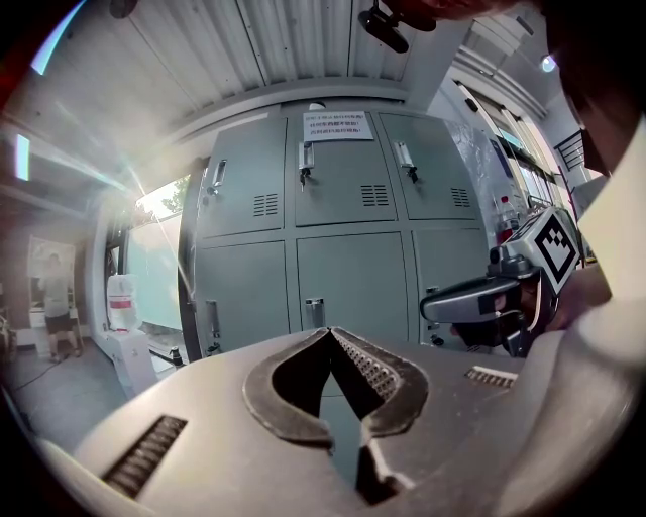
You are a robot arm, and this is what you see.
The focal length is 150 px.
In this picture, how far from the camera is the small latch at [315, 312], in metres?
Depth: 0.345 metres.

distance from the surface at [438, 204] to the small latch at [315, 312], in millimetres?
I'd say 446 millimetres.

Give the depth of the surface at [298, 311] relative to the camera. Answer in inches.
I'd estimate 13.6 inches.

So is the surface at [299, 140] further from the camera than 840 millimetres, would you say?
nope

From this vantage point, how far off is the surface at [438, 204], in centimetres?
Roughly 36.6 centimetres from the viewpoint.

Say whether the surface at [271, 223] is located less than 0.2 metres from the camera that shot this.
nope

